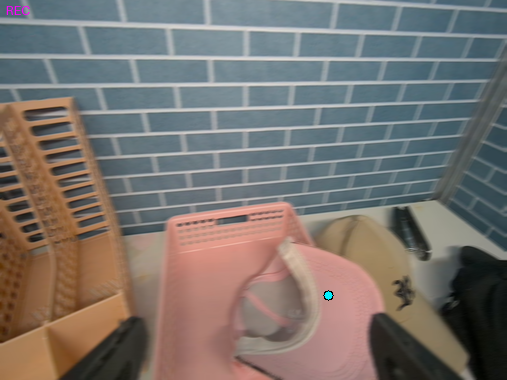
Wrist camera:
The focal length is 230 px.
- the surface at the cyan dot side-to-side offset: 9.5 cm to the right
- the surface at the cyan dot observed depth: 31.4 cm
